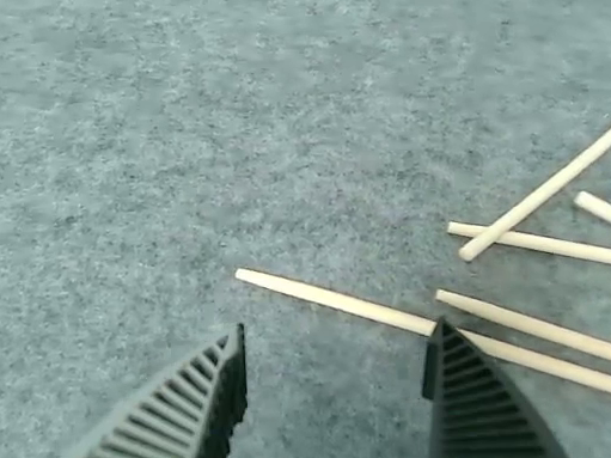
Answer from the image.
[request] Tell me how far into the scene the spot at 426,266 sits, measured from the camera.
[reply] about 8.1 in
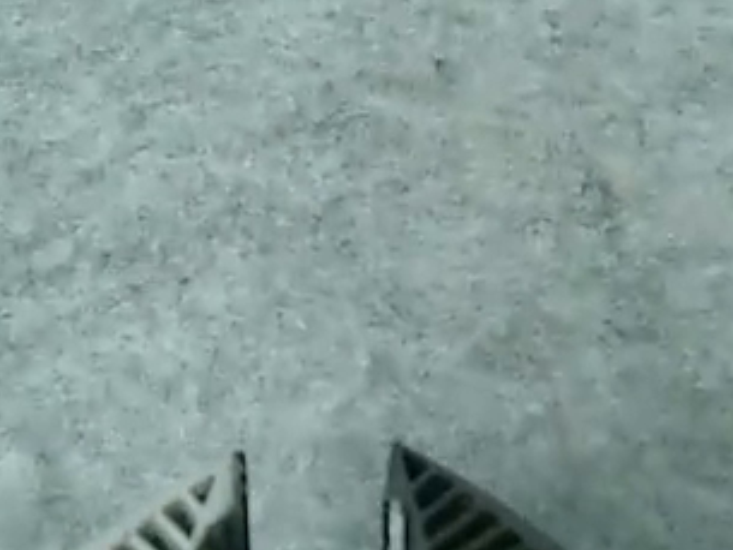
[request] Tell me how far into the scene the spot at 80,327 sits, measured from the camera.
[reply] about 8.6 in
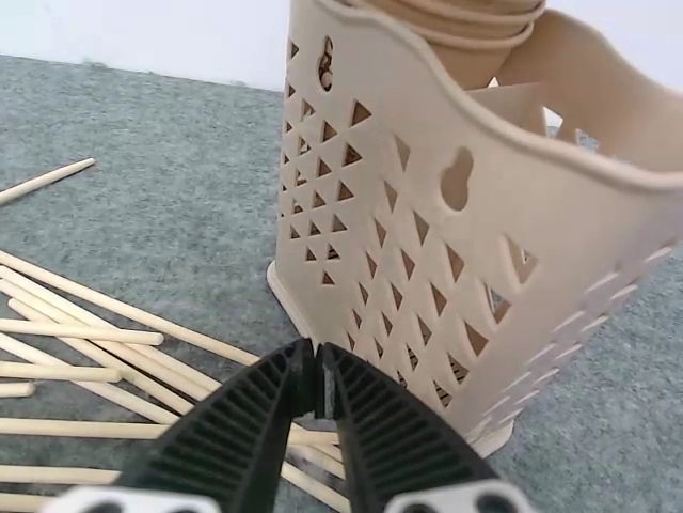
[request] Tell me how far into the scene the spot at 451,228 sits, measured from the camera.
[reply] about 5.1 in
